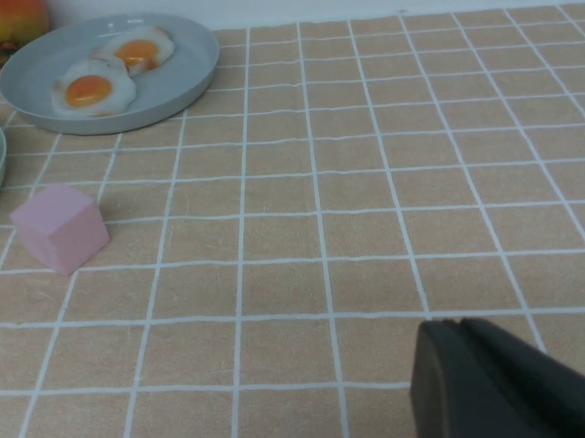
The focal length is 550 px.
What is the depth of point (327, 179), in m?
0.363
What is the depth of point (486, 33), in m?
0.491
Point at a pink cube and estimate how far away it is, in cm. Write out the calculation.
Pixel: (59, 221)
Opposite edges: (37, 194), (87, 260)
Apparent size = sqrt((87 - 37)**2 + (260 - 194)**2) = 83 px
Physical size ~ 4.8 cm
Distance from the camera = focal length * physical size / apparent size = 550 * 4.8 / 83 = 31.8 cm
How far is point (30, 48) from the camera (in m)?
0.496
